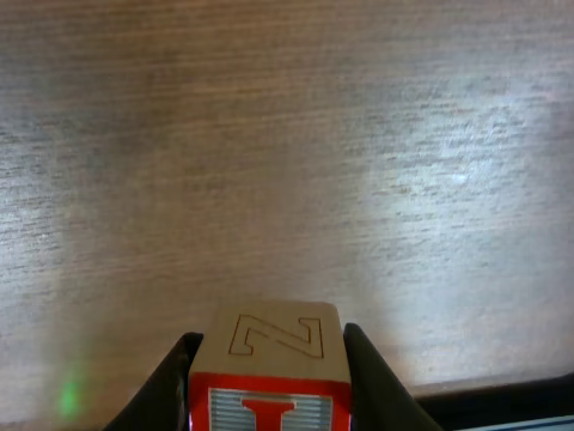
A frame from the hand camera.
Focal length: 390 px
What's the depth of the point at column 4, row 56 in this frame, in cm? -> 10.0 centimetres.
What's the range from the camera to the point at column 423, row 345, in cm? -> 21.4 centimetres.
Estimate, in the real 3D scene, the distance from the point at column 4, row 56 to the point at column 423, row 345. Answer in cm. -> 22.0 centimetres.
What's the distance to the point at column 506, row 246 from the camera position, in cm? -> 17.6 centimetres.
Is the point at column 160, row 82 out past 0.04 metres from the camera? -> Yes.
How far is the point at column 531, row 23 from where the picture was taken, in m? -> 0.117 metres.
